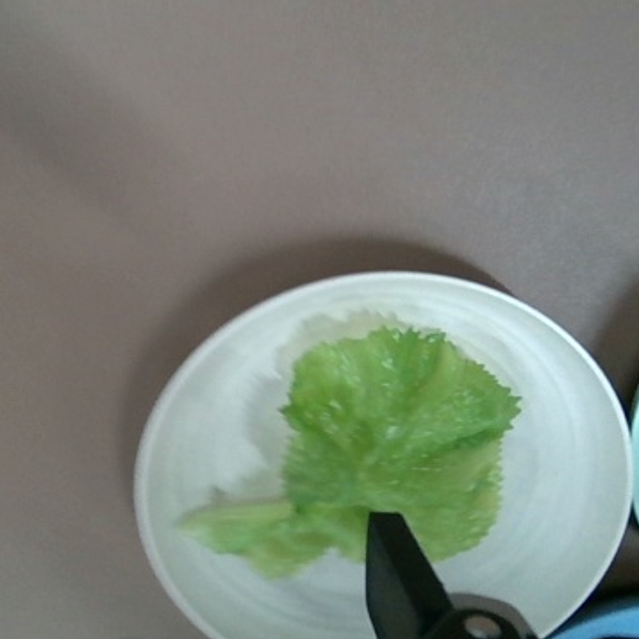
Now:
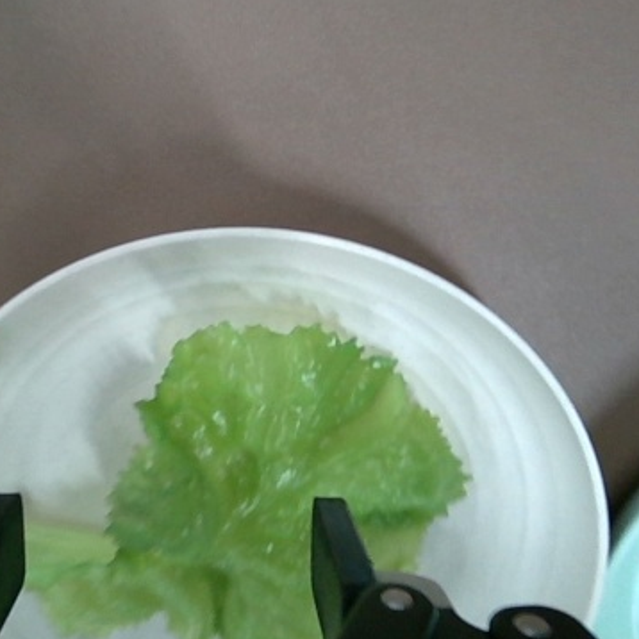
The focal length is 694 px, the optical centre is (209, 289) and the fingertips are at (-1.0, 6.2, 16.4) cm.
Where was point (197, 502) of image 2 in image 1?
[337, 463]
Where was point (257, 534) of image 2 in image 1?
[383, 474]
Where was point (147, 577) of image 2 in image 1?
[317, 522]
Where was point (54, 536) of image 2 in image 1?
[245, 512]
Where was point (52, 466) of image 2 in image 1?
[231, 466]
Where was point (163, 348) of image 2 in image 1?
[285, 368]
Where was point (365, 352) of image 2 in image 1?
[421, 334]
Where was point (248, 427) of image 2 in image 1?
[357, 405]
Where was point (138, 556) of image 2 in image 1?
[308, 508]
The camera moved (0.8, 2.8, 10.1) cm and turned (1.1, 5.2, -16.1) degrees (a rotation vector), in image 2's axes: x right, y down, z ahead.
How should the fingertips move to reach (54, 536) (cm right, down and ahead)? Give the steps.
Match in image 1: (245, 512)
Lens distortion: small
Corrected for the turn = (245, 512) rotated by (-1.1, -5.2, 16.1) degrees = (117, 520)
Shift in x = 117 - 54 = 63 px
Pixels from centre = 117 - 209 = -92 px
Depth = (focal length × move right - pixels from centre × move ahead) / shift = (694 × 0.8 - (-92) × 10.1) / 63 = (555.2 - (-929.2)) / 63 = 1484.4 / 63 = 23.6 cm
Right of the camera = (x - centre x) × depth / focal length = (54 - 209) × 23.6 / 694 = -5.3 cm
Down from the camera = (y - centre y) × depth / focal length = (536 - 289) × 23.6 / 694 = 8.4 cm
Offset = (right, down, depth) - fingertips = (-5.3, 8.4, 23.6) - (-1.0, 6.2, 16.4) = (-4.3, 2.2, 7.2) cm
Would the fingertips close on that exact spot? no
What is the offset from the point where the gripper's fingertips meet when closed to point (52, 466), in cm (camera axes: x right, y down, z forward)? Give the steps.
Match in image 1: (231, 466)
Lens distortion: small
Corrected for the turn = (231, 466) rotated by (-1.1, -5.2, 16.1) degrees = (116, 471)
Shift in x = 116 - 52 = 64 px
Pixels from centre = 116 - 209 = -93 px
Depth = (focal length × move right - pixels from centre × move ahead) / shift = (694 × 0.8 - (-93) × 10.1) / 64 = (555.2 - (-939.3)) / 64 = 1494.5 / 64 = 23.4 cm
Right of the camera = (x - centre x) × depth / focal length = (52 - 209) × 23.4 / 694 = -5.3 cm
Down from the camera = (y - centre y) × depth / focal length = (466 - 289) × 23.4 / 694 = 6.0 cm
Offset = (right, down, depth) - fingertips = (-5.3, 6.0, 23.4) - (-1.0, 6.2, 16.4) = (-4.3, -0.2, 7.0) cm
Would the fingertips close on that exact spot? no
